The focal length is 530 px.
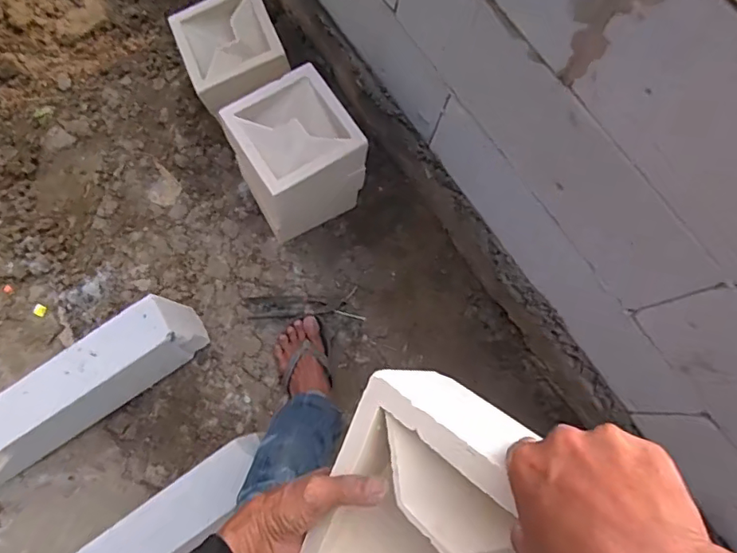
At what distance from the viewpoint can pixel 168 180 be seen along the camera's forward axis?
1.182 m

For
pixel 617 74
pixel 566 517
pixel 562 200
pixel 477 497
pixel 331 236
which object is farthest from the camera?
pixel 331 236

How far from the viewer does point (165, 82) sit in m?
1.178

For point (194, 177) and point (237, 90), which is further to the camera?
point (194, 177)

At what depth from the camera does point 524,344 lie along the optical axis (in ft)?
3.607

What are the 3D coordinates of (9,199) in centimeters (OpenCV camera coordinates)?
(-87.6, -18.8, 121.0)

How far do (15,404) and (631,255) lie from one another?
1.041 metres

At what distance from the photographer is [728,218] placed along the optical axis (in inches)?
22.40

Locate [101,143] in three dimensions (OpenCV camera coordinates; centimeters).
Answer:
(-63.2, -31.6, 118.6)

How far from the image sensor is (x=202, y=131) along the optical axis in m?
1.169

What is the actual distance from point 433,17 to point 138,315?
70.7cm

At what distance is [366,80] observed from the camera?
104.0cm

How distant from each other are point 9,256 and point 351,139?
0.897m

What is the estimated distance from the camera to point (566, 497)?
28.6 centimetres

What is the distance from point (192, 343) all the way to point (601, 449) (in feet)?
2.959

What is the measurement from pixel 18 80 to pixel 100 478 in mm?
959

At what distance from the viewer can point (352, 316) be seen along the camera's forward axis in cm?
112.9

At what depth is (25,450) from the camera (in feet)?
3.489

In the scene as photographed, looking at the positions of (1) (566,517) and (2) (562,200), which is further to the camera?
(2) (562,200)

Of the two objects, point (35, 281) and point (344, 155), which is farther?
point (35, 281)

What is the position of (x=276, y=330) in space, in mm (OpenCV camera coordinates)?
(-195, 112, 1099)

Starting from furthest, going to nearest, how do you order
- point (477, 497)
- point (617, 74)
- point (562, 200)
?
point (562, 200)
point (617, 74)
point (477, 497)

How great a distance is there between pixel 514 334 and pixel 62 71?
1.204 m
